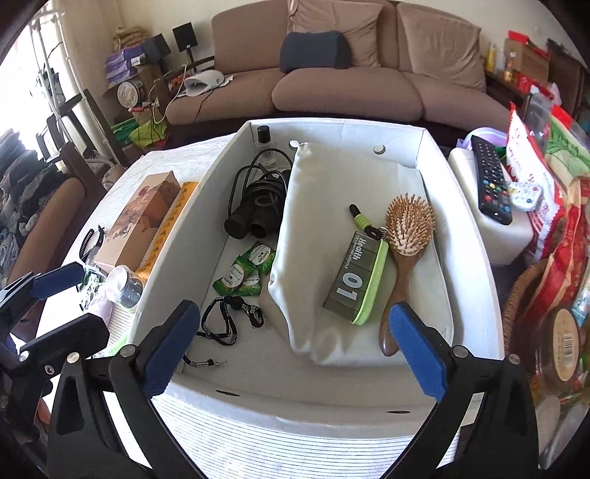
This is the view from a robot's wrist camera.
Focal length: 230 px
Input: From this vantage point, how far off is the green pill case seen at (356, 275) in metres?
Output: 0.213 meters.
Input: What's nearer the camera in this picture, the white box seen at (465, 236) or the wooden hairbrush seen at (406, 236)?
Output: The white box.
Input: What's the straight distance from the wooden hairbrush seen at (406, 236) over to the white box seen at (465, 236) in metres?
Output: 0.072 meters.
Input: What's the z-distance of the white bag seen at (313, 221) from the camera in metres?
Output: 0.241 meters.
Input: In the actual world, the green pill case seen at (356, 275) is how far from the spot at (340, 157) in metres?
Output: 0.213 meters.
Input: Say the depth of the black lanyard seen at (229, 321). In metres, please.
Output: 0.241 meters.
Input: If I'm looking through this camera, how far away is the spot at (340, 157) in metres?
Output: 0.346 meters.
